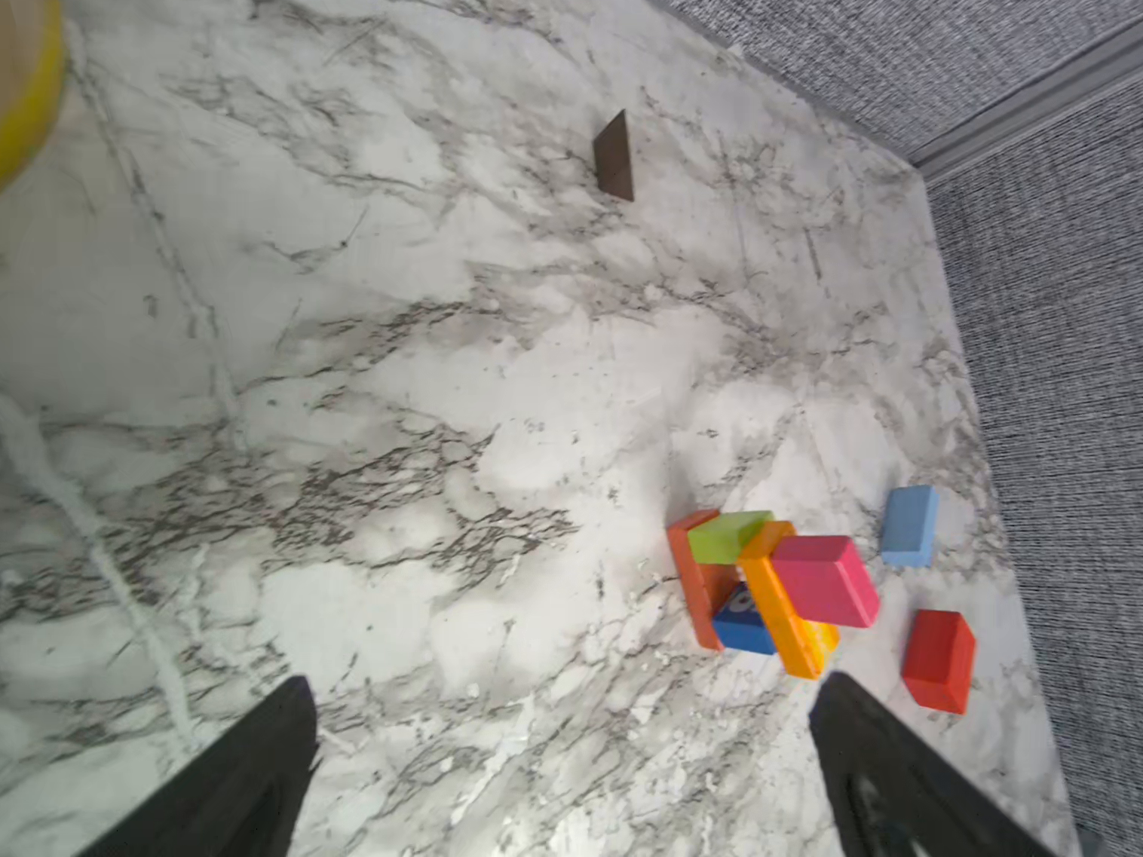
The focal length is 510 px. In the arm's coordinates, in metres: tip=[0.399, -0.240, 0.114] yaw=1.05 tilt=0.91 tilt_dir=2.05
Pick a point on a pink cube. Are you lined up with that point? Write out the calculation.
Pink cube: at (819, 566)
Spot straight below the gripper: (386, 639)
Offset right in the picture ≈ 0.139 m
Offset up in the picture ≈ 0.022 m
Picture right, in the arm's axes = (cos(yaw), sin(yaw)) = (cos(1.05), sin(1.05)) = (0.498, 0.867)
Picture up, in the arm's axes = (-sin(yaw), cos(yaw)) = (-0.867, 0.498)
Move = offset right · picture right + offset up · picture up = 0.139 · (0.498, 0.867) + 0.022 · (-0.867, 0.498) = (0.050, 0.131) m
Target = tip + move = (0.399, -0.240) + (0.050, 0.131) = (0.449, -0.109) m
Distance to move = √(0.050² + 0.131²) = 0.140 m
Lined up (within 0.02 m)? 0.140 ≥ 0.02, so no
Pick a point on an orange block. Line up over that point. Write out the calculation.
Orange block: at (804, 638)
Spot straight below the gripper: (386, 639)
Offset right in the picture ≈ 0.159 m
Offset up in the picture ≈ -0.007 m
Picture right, in the arm's axes = (cos(yaw), sin(yaw)) = (cos(1.05), sin(1.05)) = (0.498, 0.867)
Picture up, in the arm's axes = (-sin(yaw), cos(yaw)) = (-0.867, 0.498)
Move = offset right · picture right + offset up · picture up = 0.159 · (0.498, 0.867) + (-0.007) · (-0.867, 0.498) = (0.085, 0.134) m
Target = tip + move = (0.399, -0.240) + (0.085, 0.134) = (0.484, -0.106) m
Distance to move = √(0.085² + 0.134²) = 0.159 m
Lined up already (within 0.02 m)? 0.159 ≥ 0.02, so no
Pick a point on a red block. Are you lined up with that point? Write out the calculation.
Red block: at (940, 644)
Spot straight below the gripper: (386, 639)
Offset right in the picture ≈ 0.389 m
Offset up in the picture ≈ -0.033 m
Picture right, in the arm's axes = (cos(yaw), sin(yaw)) = (cos(1.05), sin(1.05)) = (0.498, 0.867)
Picture up, in the arm's axes = (-sin(yaw), cos(yaw)) = (-0.867, 0.498)
Move = offset right · picture right + offset up · picture up = 0.389 · (0.498, 0.867) + (-0.033) · (-0.867, 0.498) = (0.222, 0.321) m
Target = tip + move = (0.399, -0.240) + (0.222, 0.321) = (0.621, 0.081) m
Distance to move = √(0.222² + 0.321²) = 0.390 m
Lined up (within 0.02 m)? 0.390 ≥ 0.02, so no
